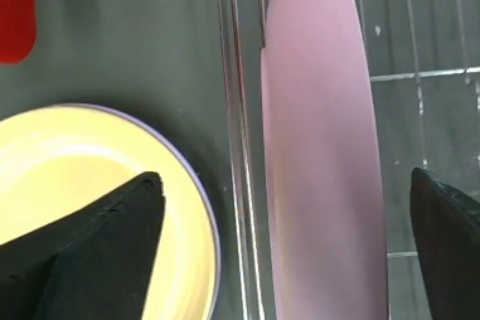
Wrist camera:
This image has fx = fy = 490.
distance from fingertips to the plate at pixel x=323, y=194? 3.4 cm
